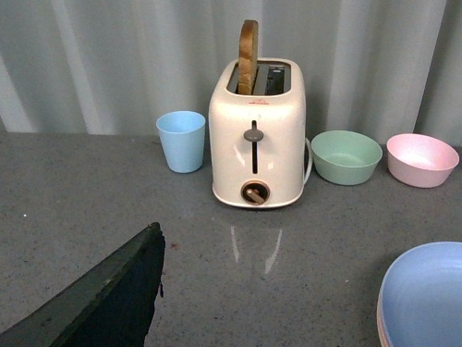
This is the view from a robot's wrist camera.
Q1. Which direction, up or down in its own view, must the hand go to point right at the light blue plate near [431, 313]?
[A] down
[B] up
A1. [A]

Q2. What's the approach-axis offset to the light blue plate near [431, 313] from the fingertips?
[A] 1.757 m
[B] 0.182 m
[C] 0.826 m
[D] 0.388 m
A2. [B]

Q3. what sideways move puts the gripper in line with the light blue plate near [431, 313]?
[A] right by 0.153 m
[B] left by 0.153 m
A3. [A]

